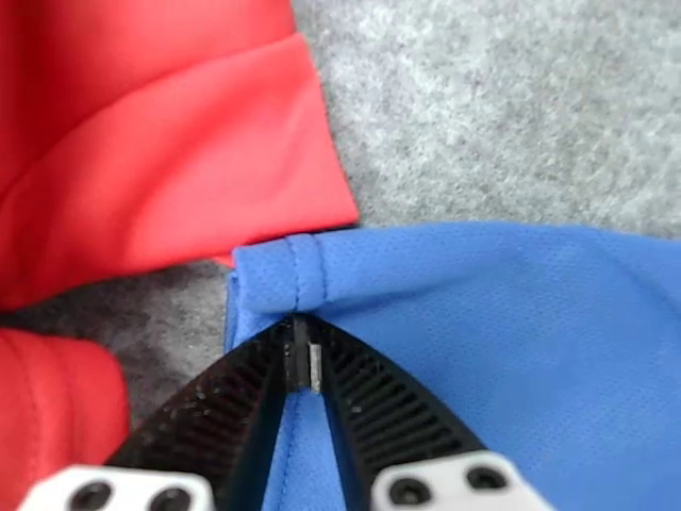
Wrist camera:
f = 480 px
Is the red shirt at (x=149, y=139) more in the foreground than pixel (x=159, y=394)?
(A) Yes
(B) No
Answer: (A) Yes
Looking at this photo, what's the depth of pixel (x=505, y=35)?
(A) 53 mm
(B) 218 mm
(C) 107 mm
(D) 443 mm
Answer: (C) 107 mm
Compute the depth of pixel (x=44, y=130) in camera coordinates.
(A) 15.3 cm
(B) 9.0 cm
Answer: (B) 9.0 cm
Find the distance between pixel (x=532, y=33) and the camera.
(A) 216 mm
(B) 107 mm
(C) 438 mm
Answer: (B) 107 mm
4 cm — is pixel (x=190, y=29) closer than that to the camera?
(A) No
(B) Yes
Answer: (A) No
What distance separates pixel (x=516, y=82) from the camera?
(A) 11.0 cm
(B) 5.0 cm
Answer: (A) 11.0 cm
